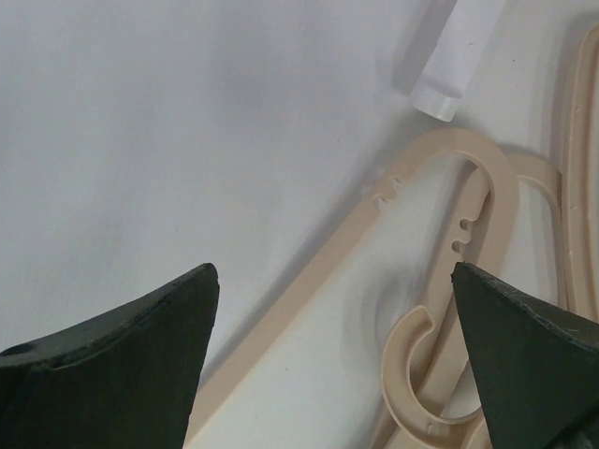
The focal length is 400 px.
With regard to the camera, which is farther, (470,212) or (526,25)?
(526,25)

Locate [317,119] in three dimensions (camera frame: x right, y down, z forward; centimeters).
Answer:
(1.3, -6.9, 26.2)

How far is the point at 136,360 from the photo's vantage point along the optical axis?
0.306 feet

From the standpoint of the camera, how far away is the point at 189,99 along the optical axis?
271 millimetres

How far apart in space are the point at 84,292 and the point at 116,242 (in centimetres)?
3.4

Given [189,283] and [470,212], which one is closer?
[189,283]

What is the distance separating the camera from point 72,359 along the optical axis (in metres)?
0.073

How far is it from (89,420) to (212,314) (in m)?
0.072

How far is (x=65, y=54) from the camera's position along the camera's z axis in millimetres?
285

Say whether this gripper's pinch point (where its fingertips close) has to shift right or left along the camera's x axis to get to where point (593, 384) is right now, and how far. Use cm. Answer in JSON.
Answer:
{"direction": "right", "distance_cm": 3.6}

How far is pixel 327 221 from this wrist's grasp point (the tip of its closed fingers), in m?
0.102

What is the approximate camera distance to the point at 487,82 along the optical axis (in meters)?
0.259

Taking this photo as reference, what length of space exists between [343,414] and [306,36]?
24.3cm

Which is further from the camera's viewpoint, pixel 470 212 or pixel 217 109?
pixel 217 109

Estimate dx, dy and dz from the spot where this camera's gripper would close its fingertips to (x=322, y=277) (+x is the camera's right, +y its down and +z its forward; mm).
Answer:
(1, 13, 92)

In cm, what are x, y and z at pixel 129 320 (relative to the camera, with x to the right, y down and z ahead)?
(-3.8, 2.2, 9.6)

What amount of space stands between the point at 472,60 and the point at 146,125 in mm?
212

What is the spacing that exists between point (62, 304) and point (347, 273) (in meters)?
0.169

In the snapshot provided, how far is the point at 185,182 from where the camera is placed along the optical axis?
0.853ft

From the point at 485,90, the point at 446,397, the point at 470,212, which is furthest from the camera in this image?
the point at 485,90

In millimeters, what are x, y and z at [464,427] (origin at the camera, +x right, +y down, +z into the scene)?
(89, 109, 207)

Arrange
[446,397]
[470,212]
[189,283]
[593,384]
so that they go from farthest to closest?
[470,212]
[446,397]
[189,283]
[593,384]

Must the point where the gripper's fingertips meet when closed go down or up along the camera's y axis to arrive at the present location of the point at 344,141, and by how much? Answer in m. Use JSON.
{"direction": "up", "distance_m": 0.072}

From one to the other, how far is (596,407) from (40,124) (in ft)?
1.041

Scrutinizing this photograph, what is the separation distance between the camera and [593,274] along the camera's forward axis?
0.224 meters

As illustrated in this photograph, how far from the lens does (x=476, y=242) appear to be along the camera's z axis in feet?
0.759

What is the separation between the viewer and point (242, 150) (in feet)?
0.858
